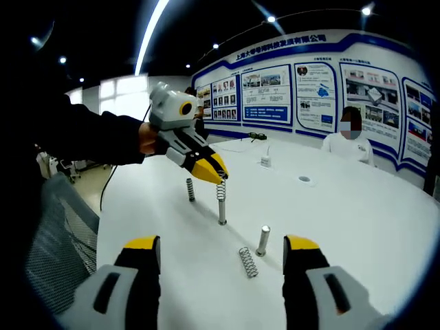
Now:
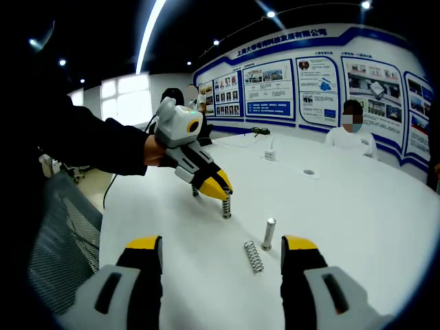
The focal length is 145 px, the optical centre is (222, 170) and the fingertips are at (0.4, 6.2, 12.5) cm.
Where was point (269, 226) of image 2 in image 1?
[264, 233]
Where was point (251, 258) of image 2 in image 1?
[246, 263]
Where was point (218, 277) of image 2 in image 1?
[214, 281]
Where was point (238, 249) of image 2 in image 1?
[232, 255]
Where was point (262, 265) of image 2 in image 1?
[256, 270]
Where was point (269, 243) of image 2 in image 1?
[264, 249]
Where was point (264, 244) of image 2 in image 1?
[258, 250]
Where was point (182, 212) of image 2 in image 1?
[179, 216]
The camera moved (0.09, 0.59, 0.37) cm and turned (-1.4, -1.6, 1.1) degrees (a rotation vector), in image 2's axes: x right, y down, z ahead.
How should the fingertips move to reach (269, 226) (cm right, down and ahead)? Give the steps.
Same point in image 1: (264, 233)
Lens distortion: small
With the camera's turn undone = (264, 233) rotated by (1.4, 1.6, -1.1) degrees = (269, 229)
Parallax in y = 229 − 226 = 3 px, too small to triangulate
Estimated depth ≈ 17.1 cm
Right of the camera ≈ 6.1 cm
Down from the camera ≈ 7.3 cm
Offset = (right, down, depth) − fingertips = (6.1, 7.3, 17.1) − (0.4, 6.2, 12.5) = (5.7, 1.1, 4.6) cm
Between the fingers? no
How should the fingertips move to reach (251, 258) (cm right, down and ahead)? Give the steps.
Same point in image 1: (246, 263)
Lens distortion: too large to triangulate
Estimated depth ≈ 17.3 cm
Right of the camera ≈ 4.0 cm
Down from the camera ≈ 12.3 cm
Offset = (right, down, depth) − fingertips = (4.0, 12.3, 17.3) − (0.4, 6.2, 12.5) = (3.6, 6.1, 4.8) cm
Between the fingers? no
